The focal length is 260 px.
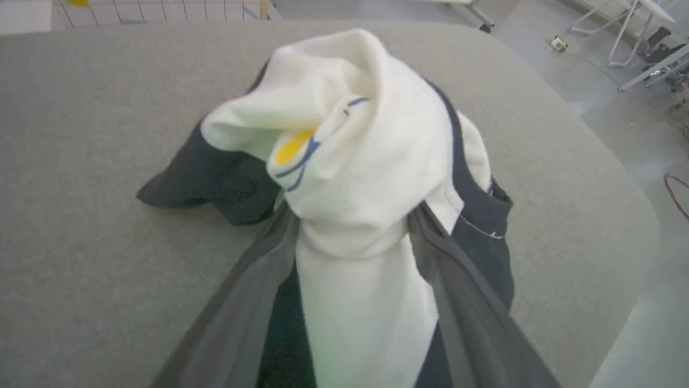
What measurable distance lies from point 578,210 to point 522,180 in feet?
0.245

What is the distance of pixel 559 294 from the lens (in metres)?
0.213

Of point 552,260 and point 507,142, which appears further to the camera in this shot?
point 507,142

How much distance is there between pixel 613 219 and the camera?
10.89 inches

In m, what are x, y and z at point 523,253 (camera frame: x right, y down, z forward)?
(0.150, 0.058, 0.214)

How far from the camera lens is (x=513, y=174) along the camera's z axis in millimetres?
251

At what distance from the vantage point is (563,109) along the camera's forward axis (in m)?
0.352

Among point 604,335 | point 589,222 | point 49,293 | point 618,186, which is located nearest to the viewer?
point 49,293

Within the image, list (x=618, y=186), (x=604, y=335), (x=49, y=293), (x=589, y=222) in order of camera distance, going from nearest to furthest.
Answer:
1. (x=49, y=293)
2. (x=604, y=335)
3. (x=589, y=222)
4. (x=618, y=186)

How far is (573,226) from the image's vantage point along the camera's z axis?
0.814ft

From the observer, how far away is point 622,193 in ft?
1.005

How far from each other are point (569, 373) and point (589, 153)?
0.262m

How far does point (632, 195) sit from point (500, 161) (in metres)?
0.223

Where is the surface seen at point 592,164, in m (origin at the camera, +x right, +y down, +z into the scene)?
(0.308, -0.024, 0.311)

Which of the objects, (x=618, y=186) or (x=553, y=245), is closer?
(x=553, y=245)

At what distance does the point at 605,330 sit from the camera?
0.720 feet

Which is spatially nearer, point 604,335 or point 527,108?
point 604,335

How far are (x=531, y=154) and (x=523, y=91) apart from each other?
116 millimetres

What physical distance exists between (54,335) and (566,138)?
1.536 feet

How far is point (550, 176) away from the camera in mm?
269

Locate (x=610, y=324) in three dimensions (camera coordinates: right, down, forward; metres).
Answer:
(0.245, 0.128, 0.224)

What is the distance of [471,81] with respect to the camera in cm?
30.6

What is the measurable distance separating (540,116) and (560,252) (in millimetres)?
178
